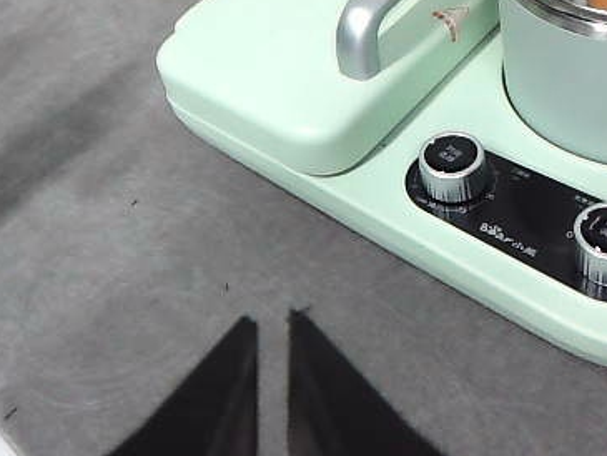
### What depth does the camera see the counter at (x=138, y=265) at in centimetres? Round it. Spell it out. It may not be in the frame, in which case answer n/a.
forty-eight centimetres

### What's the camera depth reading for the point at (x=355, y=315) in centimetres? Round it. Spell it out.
forty-three centimetres

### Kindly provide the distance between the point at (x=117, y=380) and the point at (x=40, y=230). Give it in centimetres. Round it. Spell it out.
fifteen centimetres

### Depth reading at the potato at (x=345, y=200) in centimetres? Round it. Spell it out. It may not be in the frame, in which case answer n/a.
n/a

